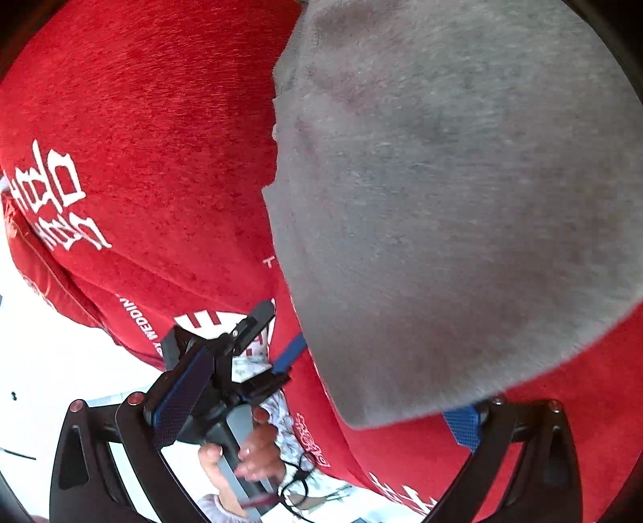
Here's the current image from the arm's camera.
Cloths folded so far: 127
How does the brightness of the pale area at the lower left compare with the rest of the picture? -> It is very bright and looks washed out compared with the rest.
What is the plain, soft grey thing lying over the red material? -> A piece of fabric
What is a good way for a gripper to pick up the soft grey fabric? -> Pinch an edge and lift gently
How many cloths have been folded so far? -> 127 cloths
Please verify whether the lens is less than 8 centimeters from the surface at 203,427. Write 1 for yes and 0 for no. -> 0
